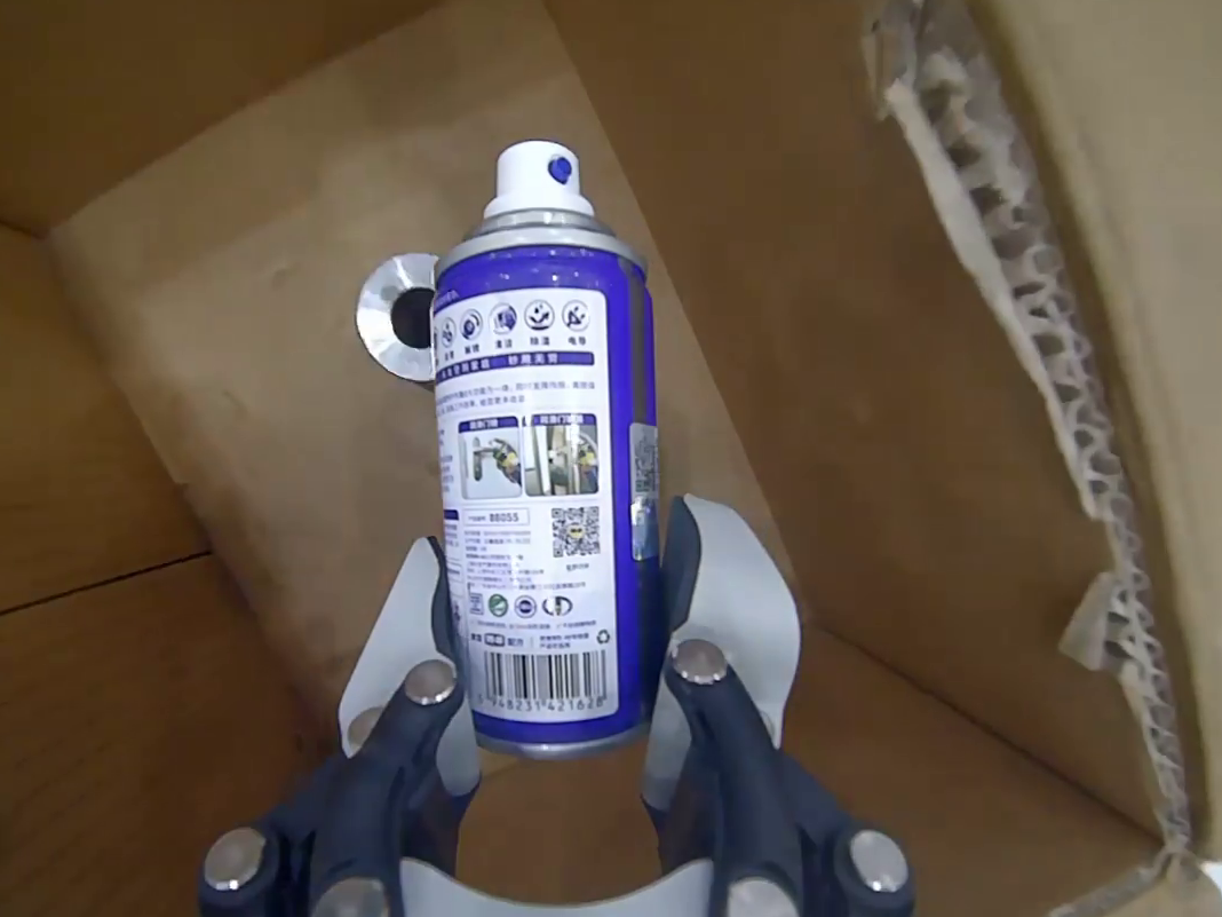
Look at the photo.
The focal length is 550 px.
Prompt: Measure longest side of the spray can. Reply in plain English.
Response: Based on the photo, the length of the spray can is estimated at 12 cm.

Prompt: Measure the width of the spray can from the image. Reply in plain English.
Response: For the spray can, the width is 4 cm.

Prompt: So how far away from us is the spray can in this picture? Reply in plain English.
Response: The distance between the camera and the spray can comes out to 9 cm.

